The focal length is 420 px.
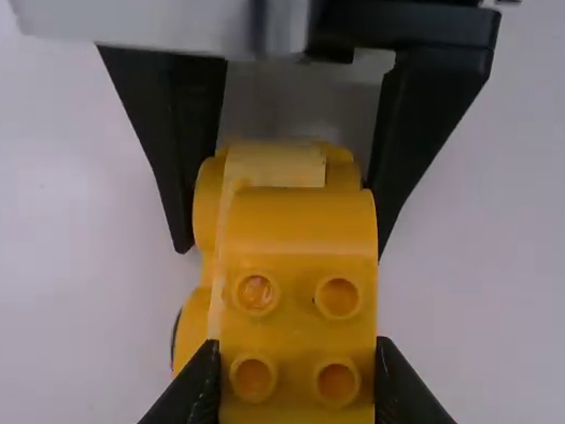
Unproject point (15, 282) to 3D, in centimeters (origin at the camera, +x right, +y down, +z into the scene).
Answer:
(-10.8, 2.9, 17.0)

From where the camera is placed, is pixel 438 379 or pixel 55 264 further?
pixel 55 264

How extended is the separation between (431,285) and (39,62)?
0.196 metres

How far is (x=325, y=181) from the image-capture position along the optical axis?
12.7cm

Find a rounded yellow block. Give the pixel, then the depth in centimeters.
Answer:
(298, 229), 8.6 centimeters

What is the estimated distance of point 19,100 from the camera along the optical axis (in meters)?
0.189

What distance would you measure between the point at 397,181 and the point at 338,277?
50 millimetres

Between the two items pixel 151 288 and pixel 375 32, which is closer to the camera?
pixel 375 32

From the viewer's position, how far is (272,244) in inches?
3.35

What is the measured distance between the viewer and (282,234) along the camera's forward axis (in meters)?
0.086

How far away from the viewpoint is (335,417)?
8.1cm

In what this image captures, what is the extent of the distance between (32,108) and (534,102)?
0.215 meters

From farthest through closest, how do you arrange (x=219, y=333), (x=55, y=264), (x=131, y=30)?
1. (x=55, y=264)
2. (x=219, y=333)
3. (x=131, y=30)

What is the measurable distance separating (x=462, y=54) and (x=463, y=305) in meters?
0.094

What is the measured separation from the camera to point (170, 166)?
0.428 feet

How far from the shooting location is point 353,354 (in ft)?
0.265

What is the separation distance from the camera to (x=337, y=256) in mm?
84

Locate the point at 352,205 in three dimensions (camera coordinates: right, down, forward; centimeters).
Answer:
(1.5, -0.1, 9.0)
